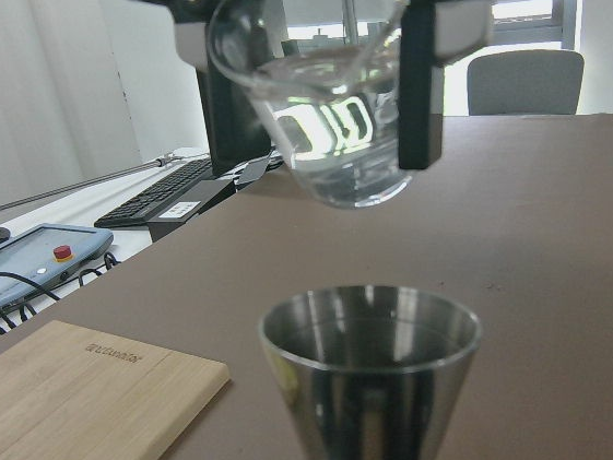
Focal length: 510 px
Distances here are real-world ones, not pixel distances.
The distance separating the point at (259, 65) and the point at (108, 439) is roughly 341 millimetres.
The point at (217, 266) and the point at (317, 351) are 414 millimetres apart.
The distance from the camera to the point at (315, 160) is 182 millimetres.
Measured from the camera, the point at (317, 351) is 284 millimetres away.
